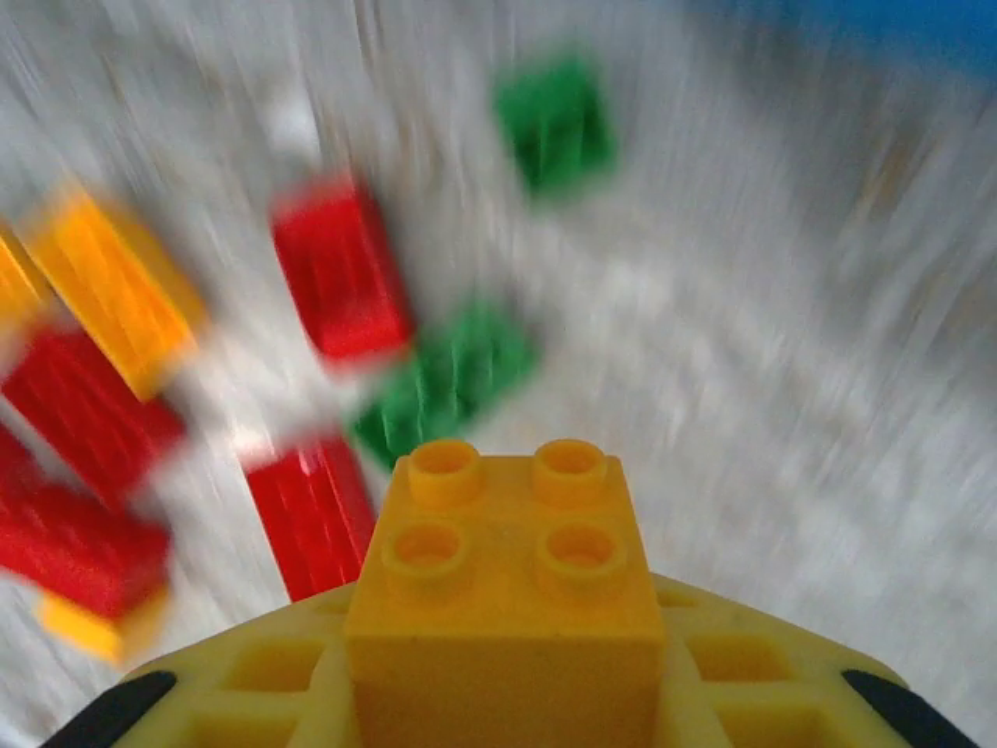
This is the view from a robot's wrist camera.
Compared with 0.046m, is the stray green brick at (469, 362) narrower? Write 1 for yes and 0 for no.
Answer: 1
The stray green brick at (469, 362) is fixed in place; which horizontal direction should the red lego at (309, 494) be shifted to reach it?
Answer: Right
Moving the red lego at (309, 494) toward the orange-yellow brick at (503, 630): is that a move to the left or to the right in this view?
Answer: Right
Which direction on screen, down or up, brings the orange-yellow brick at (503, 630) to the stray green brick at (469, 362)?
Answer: Up
